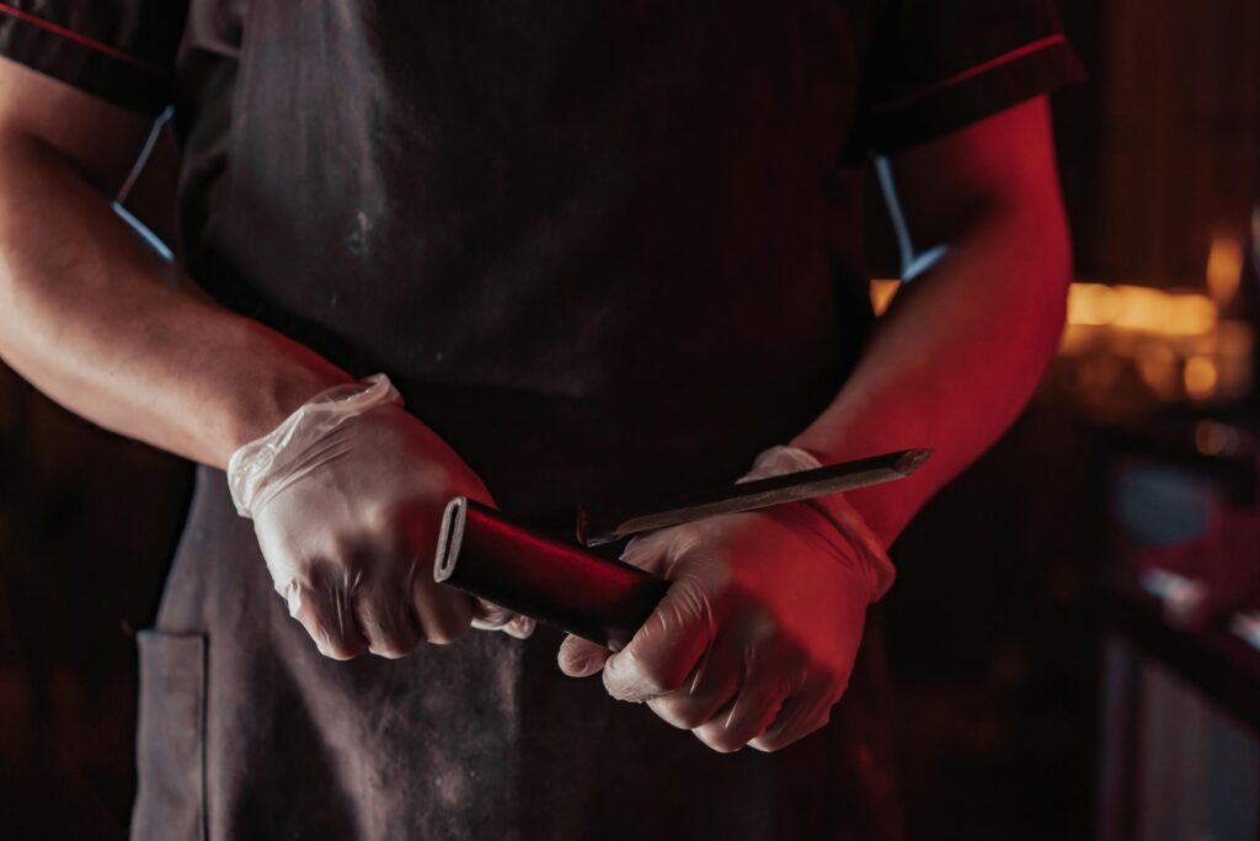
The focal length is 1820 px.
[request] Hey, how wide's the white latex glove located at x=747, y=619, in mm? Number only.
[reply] 117
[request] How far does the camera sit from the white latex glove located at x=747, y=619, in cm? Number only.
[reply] 85.4
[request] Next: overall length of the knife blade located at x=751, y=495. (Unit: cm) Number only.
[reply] 16.1
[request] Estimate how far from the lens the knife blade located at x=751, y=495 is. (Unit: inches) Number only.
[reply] 32.0
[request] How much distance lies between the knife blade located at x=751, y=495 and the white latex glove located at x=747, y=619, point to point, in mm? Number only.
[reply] 72
